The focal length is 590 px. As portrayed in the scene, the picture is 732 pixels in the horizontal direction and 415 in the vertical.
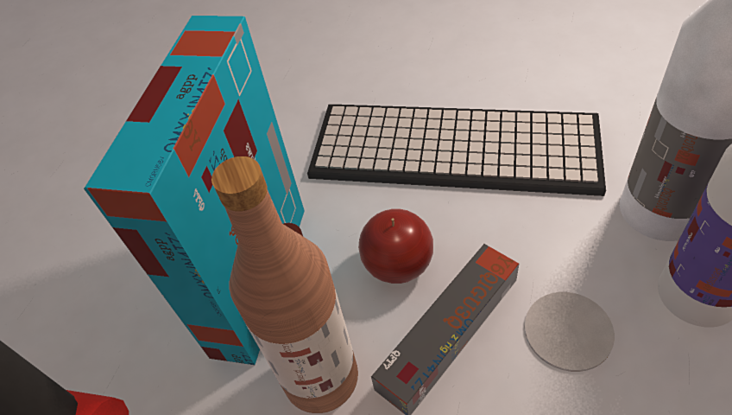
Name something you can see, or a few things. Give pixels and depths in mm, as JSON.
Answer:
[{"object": "coaster", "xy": [569, 331], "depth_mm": 585}, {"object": "bottle", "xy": [286, 294], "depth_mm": 412}, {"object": "box", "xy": [444, 329], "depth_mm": 568}, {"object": "keyboard", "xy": [462, 149], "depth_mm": 737}]

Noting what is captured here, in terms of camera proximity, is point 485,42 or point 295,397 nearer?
point 295,397

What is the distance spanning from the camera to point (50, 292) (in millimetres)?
689

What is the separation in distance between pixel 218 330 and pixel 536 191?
394mm

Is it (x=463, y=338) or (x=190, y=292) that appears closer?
(x=190, y=292)

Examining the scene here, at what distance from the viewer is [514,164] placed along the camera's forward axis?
2.348ft

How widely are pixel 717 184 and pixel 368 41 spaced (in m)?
0.583

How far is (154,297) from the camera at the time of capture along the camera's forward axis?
66.9 cm

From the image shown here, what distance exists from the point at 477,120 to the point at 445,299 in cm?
28.0

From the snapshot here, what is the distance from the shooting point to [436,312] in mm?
580

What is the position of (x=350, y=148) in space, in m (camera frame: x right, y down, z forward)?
(-0.021, -0.076, 0.759)

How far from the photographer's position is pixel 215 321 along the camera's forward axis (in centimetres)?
53.5

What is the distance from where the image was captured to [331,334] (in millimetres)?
474

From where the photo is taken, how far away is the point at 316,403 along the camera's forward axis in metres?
0.545

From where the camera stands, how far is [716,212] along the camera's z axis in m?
0.479

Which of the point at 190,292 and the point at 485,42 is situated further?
the point at 485,42

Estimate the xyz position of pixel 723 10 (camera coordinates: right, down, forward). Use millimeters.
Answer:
(279, -153, 461)

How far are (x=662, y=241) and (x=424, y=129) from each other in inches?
12.22
